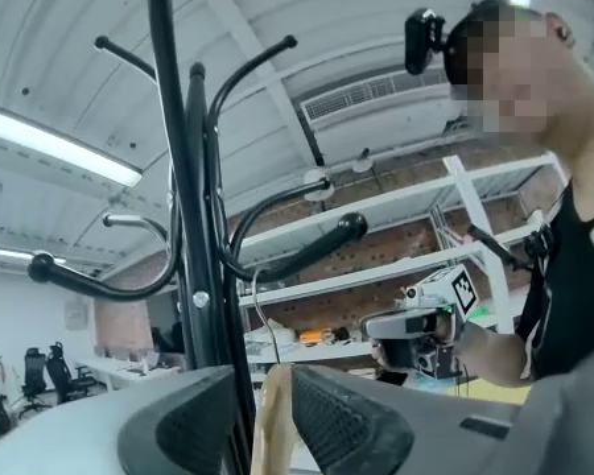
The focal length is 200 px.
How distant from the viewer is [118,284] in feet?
9.45

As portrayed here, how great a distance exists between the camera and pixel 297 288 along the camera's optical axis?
124.7 centimetres

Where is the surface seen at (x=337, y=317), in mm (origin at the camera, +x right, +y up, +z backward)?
(383, -711, -1729)

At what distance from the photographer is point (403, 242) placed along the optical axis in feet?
5.75

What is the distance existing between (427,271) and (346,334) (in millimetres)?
939

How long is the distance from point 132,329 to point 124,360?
59.3cm

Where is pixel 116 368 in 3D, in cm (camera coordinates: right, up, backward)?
(-254.7, -183.3, -173.6)

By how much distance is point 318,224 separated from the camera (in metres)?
1.43

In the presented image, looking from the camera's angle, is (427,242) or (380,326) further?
(427,242)

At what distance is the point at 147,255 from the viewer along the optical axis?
8.863ft

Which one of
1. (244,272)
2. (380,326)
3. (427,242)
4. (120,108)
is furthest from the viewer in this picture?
(427,242)

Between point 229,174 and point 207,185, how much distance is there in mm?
2252

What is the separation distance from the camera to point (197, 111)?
210 millimetres

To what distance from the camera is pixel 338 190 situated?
2.07 m

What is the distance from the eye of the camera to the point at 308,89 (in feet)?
4.95

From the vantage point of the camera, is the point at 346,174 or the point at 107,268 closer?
the point at 346,174

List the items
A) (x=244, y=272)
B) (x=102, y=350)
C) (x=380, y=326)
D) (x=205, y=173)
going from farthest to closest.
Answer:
1. (x=102, y=350)
2. (x=380, y=326)
3. (x=205, y=173)
4. (x=244, y=272)

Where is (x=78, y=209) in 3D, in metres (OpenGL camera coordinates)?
(-2.724, 0.513, -1.664)

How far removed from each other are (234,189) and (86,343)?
4755mm

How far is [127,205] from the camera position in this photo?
6.040ft

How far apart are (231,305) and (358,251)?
70.89 inches

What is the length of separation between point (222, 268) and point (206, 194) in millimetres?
70

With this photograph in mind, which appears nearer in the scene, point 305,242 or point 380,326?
point 380,326
